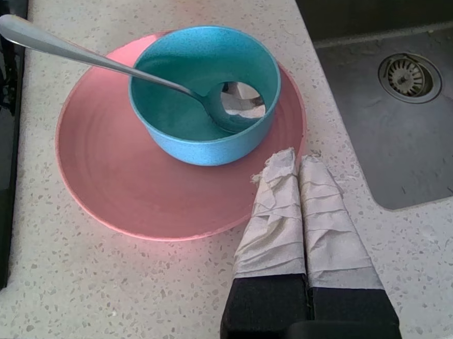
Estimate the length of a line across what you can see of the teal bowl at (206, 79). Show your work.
Physical span ≈ 12.0 cm
Opposite edges: (185, 161), (220, 26)
Apparent span = √((220 - 185)² + (161 - 26)²) = 139 px
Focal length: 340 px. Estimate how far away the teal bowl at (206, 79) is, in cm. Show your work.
Distance = focal length · physical span / apparent span = 340 · 12.0 / 139 = 29.4 cm
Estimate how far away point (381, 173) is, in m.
0.538
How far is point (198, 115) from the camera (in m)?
0.292
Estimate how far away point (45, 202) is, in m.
0.273
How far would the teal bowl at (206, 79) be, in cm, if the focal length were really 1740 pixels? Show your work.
Distance = focal length · physical span / apparent span = 1740 · 12.0 / 139 = 150.2 cm
